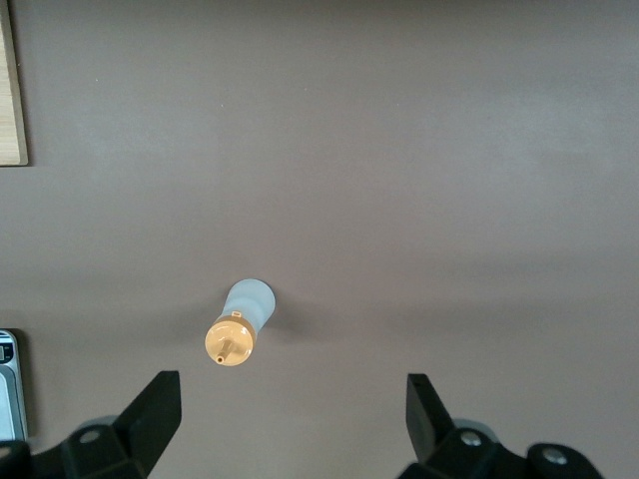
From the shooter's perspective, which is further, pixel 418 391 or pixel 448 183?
pixel 448 183

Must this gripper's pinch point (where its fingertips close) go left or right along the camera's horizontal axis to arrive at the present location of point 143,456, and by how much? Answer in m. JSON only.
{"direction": "left", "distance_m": 0.045}

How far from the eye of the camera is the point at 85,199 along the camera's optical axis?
0.556m

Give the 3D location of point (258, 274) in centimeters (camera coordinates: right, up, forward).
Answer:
(-9.4, -5.0, 57.2)

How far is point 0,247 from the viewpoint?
565mm

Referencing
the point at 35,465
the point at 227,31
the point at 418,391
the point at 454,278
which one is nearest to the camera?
the point at 35,465

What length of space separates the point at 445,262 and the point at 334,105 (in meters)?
0.279

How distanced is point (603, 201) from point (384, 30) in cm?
40.1

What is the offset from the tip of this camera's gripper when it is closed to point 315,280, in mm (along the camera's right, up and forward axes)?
(0, 1, 411)

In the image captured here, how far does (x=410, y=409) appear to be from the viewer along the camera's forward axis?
0.455 feet

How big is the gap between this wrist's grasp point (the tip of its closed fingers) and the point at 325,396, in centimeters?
47.4

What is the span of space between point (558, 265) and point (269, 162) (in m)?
0.455

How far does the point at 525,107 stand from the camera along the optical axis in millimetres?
541

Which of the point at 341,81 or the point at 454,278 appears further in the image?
the point at 454,278

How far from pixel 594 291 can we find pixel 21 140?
86.4cm

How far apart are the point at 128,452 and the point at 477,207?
54.2 centimetres

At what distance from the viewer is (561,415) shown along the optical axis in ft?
1.997

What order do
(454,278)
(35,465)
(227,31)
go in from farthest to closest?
(454,278) → (227,31) → (35,465)

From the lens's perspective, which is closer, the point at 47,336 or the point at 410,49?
the point at 410,49

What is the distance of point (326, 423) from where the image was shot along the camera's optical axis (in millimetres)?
608

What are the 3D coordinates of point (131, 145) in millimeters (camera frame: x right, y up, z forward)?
(-270, 136, 545)

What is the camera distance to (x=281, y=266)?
571 mm

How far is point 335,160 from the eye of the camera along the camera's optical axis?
0.549 metres

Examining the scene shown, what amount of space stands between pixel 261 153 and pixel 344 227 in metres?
0.159

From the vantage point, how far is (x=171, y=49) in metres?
0.527

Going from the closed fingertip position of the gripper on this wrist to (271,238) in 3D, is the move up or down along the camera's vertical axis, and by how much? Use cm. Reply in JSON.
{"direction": "up", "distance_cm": 6.4}

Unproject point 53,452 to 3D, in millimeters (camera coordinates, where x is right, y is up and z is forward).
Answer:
(-74, -59, 106)
